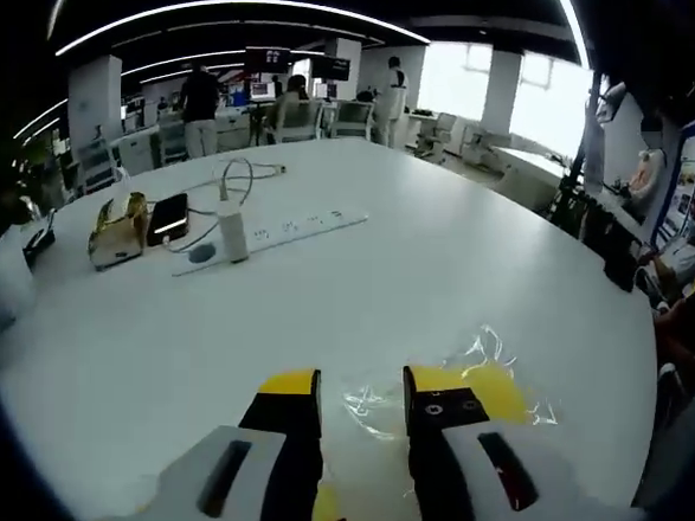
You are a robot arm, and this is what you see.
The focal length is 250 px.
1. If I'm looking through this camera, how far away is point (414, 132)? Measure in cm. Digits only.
409.7
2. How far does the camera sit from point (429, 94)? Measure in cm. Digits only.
432.4
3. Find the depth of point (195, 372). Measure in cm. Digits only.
16.7
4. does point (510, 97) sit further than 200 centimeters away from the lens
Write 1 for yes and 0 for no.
1
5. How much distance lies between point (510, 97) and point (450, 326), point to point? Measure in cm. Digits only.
491.1
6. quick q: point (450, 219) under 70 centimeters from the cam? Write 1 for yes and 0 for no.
1
